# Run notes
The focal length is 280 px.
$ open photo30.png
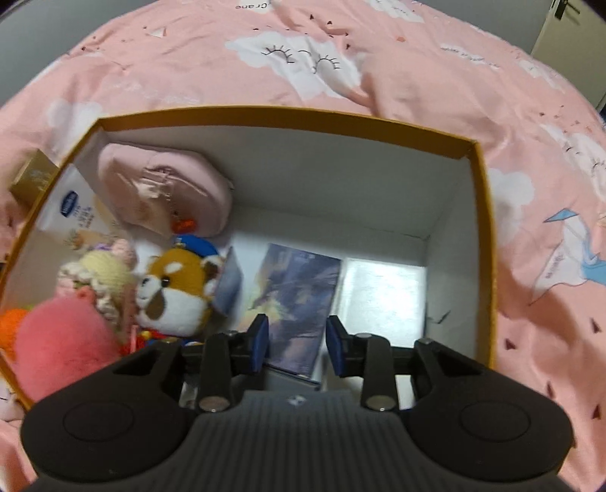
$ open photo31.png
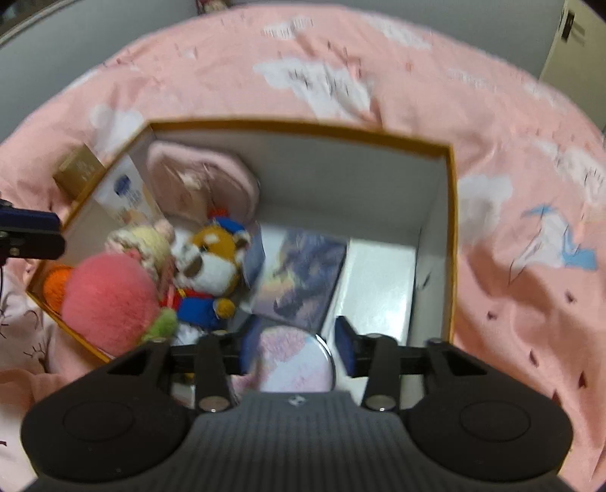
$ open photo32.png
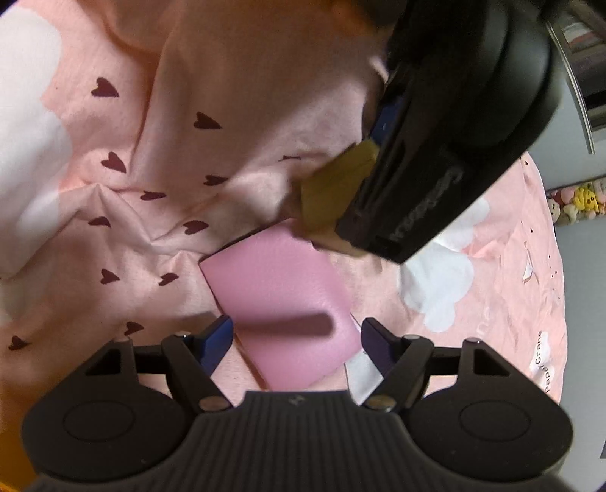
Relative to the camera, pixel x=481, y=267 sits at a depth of 0.261 m.
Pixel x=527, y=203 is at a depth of 0.500 m.
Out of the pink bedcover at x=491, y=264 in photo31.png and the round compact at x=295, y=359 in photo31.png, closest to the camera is the round compact.
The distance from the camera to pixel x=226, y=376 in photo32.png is 0.171 m.
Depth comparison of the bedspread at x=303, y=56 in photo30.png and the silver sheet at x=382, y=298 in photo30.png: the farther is the bedspread.
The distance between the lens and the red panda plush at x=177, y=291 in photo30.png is 0.170 m.
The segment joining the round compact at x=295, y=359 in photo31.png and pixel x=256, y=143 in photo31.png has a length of 0.186 m.
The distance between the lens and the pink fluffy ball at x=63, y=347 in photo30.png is 0.108 m.
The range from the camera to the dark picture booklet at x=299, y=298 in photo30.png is 0.197 m.
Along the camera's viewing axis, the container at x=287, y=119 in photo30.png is 0.162 m out.
